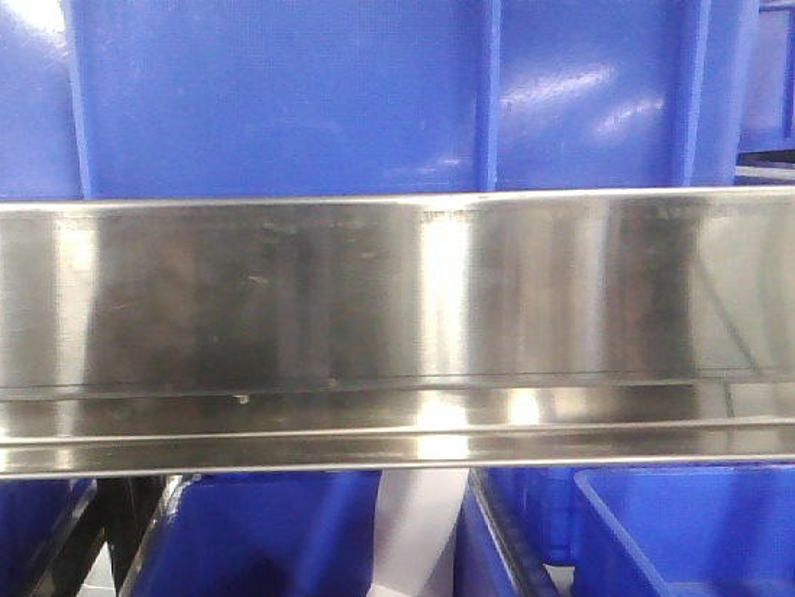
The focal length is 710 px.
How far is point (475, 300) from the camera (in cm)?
24.6
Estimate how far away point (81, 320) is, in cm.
24.6
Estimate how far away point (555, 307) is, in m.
0.25
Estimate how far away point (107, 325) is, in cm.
24.6
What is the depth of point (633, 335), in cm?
25.1
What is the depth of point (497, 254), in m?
0.24
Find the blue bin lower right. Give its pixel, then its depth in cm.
(684, 571), 91.3 cm
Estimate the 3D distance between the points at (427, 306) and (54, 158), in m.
0.14
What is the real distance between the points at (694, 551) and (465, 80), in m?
0.86
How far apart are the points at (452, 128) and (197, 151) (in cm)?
8.9
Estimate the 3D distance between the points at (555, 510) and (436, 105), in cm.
83.2
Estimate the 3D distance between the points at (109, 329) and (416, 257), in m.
0.11
